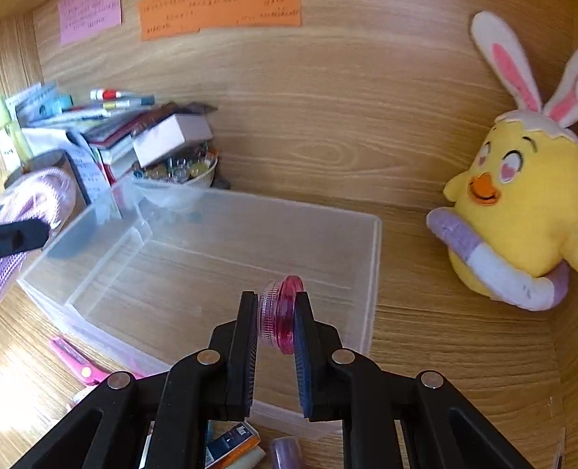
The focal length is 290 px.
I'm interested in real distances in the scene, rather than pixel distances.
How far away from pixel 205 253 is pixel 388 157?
0.23m

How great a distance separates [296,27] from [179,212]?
0.795 feet

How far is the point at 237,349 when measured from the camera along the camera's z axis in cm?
7.8

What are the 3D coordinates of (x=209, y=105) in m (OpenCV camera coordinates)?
(-0.098, -0.162, 0.326)

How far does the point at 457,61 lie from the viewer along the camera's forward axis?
224 millimetres

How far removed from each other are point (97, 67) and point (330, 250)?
41.9 centimetres

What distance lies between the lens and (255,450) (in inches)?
5.54

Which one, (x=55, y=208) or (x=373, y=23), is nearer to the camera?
(x=55, y=208)

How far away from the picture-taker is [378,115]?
0.29 metres

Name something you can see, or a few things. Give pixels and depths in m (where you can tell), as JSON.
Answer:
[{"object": "clear plastic bin", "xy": [370, 257]}, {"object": "small pink jar", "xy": [282, 314], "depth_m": 0.113}]

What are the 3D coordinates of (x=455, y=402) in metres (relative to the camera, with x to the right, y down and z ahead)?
(0.042, 0.042, 0.054)

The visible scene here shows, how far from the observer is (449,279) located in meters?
0.26

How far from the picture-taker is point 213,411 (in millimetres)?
61

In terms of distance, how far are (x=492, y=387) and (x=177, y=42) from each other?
486mm

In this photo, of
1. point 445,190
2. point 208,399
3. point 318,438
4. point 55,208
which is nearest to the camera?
point 208,399

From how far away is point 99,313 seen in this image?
0.23m

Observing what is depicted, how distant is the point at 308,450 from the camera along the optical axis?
0.15 m

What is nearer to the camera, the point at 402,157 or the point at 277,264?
the point at 277,264
